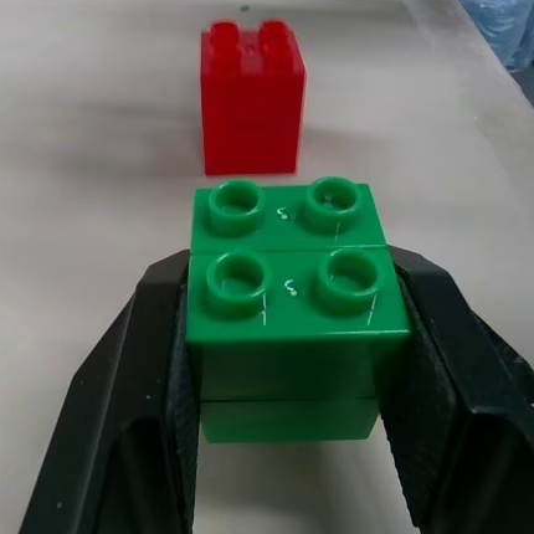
<question>I need the width of the red cube at pixel x=253, y=96.
(a) 0.030 m (b) 0.015 m</question>
<answer>a</answer>
<question>The green cube at pixel x=291, y=299 from the red cube at pixel x=253, y=96, distance?
(a) 0.187 m (b) 0.088 m (c) 0.042 m</question>
<answer>b</answer>
<question>Looking at this picture, how long is the red cube at pixel x=253, y=96?
(a) 0.031 m (b) 0.047 m (c) 0.020 m</question>
<answer>b</answer>
<question>What is the depth value of the green cube at pixel x=291, y=299?
(a) 0.037 m (b) 0.286 m (c) 0.145 m (d) 0.074 m</question>
<answer>d</answer>
<question>Guess how far the red cube at pixel x=253, y=96 is from the lens.
(a) 0.145 m (b) 0.015 m (c) 0.032 m (d) 0.069 m</question>
<answer>a</answer>
